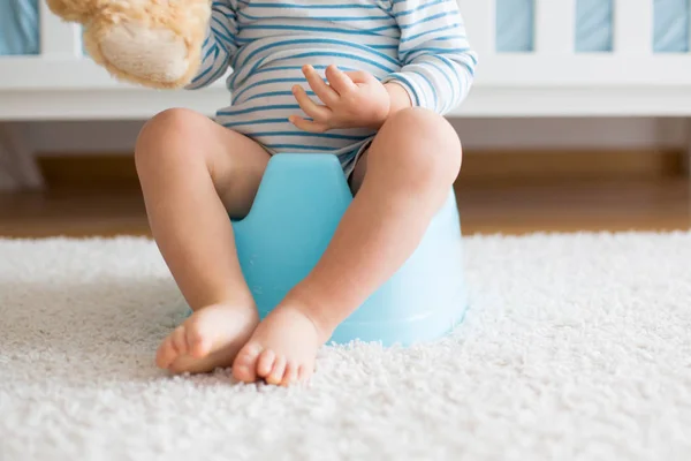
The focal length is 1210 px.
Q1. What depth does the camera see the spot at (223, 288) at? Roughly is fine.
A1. 115 centimeters.

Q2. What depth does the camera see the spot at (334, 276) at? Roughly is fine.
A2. 113 centimeters.

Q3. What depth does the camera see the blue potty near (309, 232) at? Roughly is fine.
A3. 122 centimeters.

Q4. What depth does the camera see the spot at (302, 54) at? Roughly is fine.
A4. 133 centimeters.

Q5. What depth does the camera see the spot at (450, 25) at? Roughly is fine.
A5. 134 centimeters.

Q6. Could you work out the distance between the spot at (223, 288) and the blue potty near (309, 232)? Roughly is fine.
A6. 12 centimeters.

